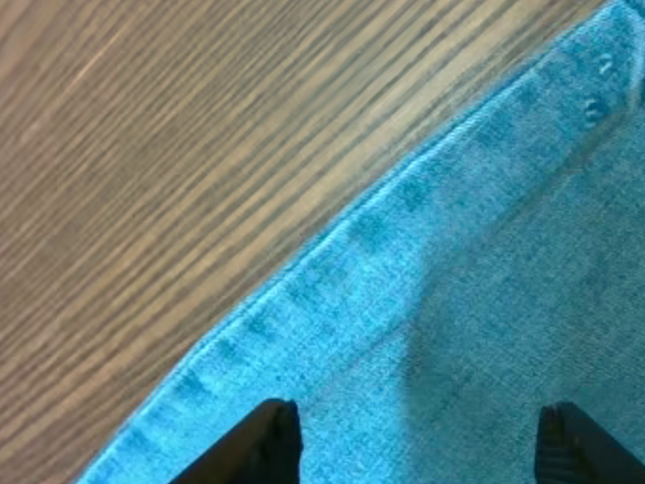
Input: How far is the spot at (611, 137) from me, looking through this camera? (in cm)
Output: About 14.3 centimetres.
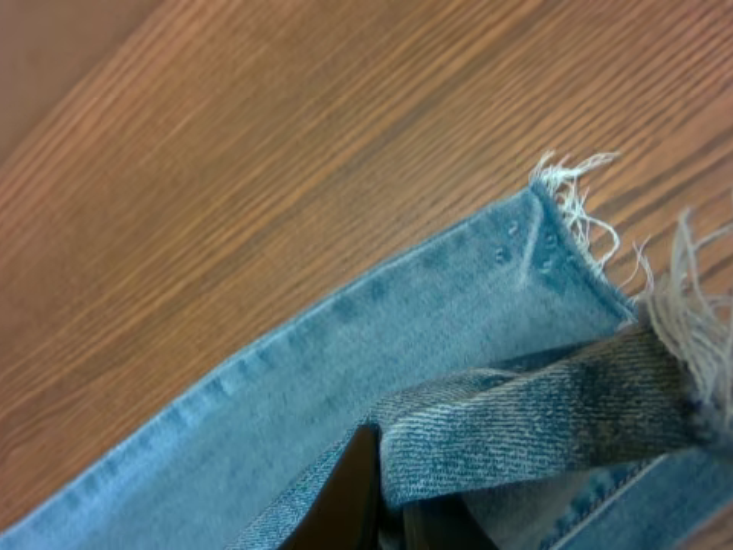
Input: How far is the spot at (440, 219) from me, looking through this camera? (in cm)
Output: About 20.4 centimetres.
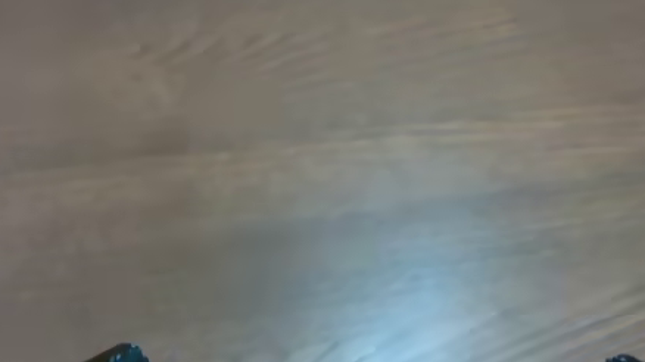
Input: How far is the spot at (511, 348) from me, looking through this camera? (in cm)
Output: About 29.7 centimetres.
